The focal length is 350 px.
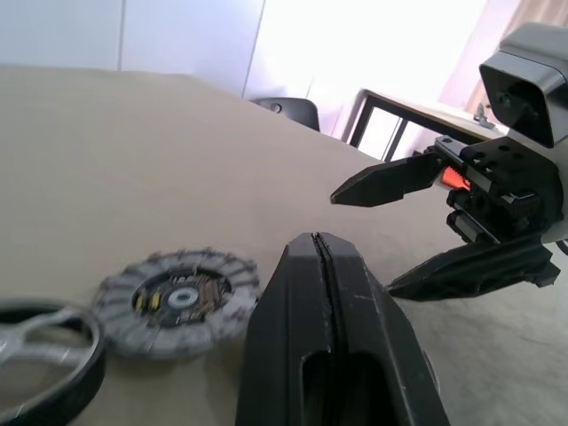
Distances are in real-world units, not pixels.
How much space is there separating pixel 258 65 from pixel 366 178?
0.84 m

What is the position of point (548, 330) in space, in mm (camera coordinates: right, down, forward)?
(212, 90, 271)

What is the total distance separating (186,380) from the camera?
0.15 meters

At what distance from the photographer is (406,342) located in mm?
61

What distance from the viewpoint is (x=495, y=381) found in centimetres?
20.4

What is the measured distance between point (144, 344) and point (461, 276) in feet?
0.49

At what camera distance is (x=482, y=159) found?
194 millimetres

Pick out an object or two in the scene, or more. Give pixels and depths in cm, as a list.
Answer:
- lid (177, 297): 17.4 cm

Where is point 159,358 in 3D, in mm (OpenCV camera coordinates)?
(-51, 60, 147)

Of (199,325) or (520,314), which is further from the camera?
(520,314)

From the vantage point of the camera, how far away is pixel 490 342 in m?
0.24

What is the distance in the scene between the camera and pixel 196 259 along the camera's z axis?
19.9 cm

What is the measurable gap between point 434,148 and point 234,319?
0.16 metres

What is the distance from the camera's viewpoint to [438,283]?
0.549 ft

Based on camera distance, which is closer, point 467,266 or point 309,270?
point 309,270

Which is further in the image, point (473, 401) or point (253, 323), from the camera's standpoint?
point (473, 401)

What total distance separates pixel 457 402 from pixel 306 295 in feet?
0.55

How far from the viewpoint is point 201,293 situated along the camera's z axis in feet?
0.59
